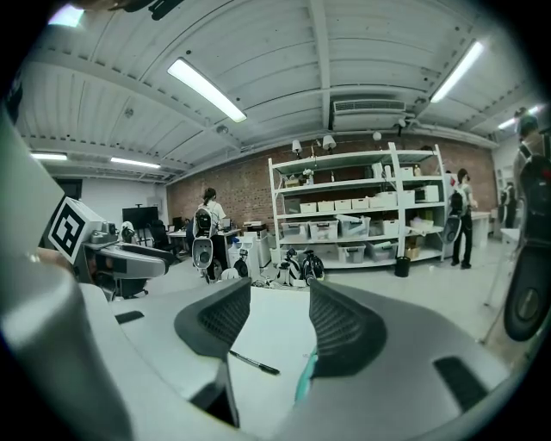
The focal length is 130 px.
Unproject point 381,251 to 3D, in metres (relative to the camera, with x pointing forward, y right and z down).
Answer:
(1.599, 1.568, 0.496)

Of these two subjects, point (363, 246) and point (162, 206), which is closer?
point (363, 246)

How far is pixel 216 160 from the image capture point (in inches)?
126.78

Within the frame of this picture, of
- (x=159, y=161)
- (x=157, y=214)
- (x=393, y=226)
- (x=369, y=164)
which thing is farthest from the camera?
(x=157, y=214)

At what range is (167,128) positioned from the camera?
174.7cm

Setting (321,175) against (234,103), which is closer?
(234,103)

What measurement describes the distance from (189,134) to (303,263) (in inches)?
129.77

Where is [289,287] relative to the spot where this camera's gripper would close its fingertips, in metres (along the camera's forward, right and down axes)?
(1.599, 0.194, 0.927)

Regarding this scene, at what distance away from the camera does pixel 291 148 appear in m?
2.593

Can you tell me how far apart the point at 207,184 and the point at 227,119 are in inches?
77.52

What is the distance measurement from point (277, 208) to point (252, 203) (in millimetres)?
629

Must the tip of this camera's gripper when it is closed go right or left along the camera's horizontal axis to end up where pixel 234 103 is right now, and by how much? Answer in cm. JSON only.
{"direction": "left", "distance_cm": 51.9}

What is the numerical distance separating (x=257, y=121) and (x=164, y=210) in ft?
15.778

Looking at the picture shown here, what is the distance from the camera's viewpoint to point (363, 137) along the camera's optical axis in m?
2.057

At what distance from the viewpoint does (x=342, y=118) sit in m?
1.729

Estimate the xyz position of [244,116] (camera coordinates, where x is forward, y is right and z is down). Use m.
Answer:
(1.549, -0.447, -1.434)

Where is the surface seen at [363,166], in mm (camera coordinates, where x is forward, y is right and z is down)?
(2091, 1640, -962)

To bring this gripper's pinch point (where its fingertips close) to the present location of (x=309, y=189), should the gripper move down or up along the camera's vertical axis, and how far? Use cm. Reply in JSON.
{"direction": "up", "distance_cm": 50.6}

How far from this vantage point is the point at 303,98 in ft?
5.386

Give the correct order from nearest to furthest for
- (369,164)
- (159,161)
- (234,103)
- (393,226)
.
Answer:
(234,103) < (393,226) < (369,164) < (159,161)

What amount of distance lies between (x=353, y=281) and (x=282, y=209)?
1.812 metres

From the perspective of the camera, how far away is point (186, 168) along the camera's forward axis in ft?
11.629

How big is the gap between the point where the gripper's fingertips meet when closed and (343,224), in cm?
192.7

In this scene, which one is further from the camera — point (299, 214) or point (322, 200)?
point (322, 200)

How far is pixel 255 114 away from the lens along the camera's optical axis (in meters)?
1.972

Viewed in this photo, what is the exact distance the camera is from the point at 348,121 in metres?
1.798

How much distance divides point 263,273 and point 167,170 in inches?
176.60
